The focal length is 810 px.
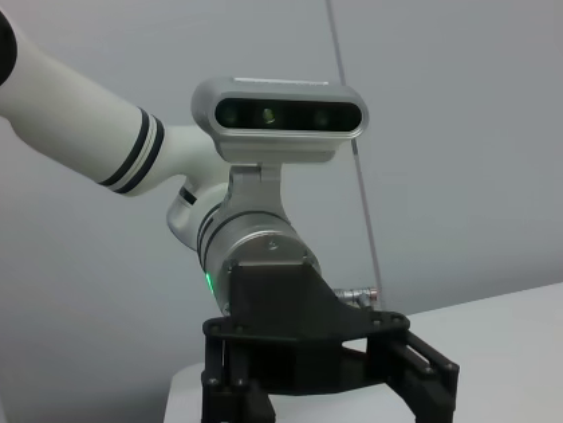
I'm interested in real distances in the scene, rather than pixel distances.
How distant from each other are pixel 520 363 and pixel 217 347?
1.387ft

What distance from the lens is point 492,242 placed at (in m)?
0.927

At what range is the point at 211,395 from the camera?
372 mm

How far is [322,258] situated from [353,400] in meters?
0.228

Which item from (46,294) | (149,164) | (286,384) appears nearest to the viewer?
(286,384)

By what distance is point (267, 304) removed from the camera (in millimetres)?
411

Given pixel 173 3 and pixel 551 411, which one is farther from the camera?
pixel 173 3

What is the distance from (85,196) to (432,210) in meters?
0.386

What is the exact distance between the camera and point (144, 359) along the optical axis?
0.926 meters

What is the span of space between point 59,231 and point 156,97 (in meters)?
0.181

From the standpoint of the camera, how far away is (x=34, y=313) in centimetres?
91.0

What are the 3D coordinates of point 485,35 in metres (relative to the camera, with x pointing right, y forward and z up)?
(0.225, 0.888, 0.194)

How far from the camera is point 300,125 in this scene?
441 millimetres

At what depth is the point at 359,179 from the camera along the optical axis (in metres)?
0.909

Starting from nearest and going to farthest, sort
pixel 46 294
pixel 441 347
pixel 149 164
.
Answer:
pixel 149 164, pixel 441 347, pixel 46 294

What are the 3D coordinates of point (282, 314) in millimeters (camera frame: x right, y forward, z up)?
(0, 401, -51)

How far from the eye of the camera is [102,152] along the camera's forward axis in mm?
539

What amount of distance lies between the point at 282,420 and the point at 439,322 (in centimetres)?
23.9

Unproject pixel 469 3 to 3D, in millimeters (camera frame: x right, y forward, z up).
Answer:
(206, 881, 227)

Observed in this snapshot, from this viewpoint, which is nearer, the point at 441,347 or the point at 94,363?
the point at 441,347

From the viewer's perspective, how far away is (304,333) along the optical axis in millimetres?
386

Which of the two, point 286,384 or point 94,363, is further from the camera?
point 94,363

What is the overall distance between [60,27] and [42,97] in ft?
1.254
